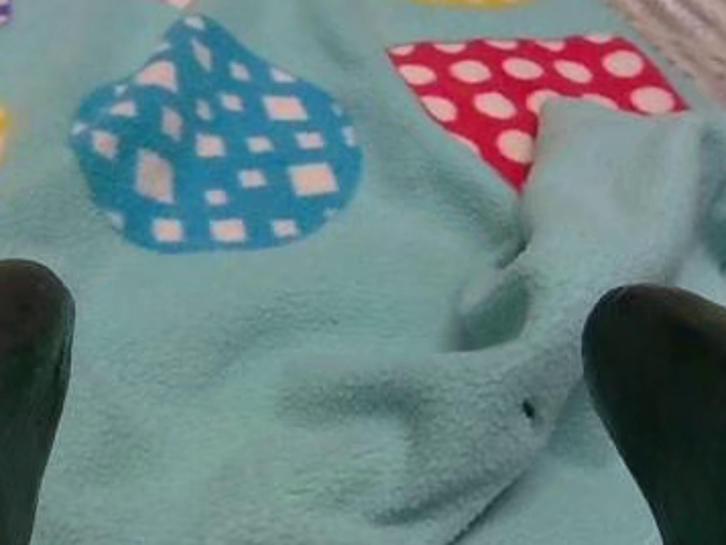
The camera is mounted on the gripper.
Of the surface at x=169, y=135 and the surface at x=202, y=434, the more distant from the viewpoint is the surface at x=169, y=135.
The photo places the surface at x=299, y=184 at a depth of 32.1cm.
The photo places the surface at x=39, y=405 at a depth of 8.6cm.
The depth of the surface at x=582, y=234 is 24.5cm.
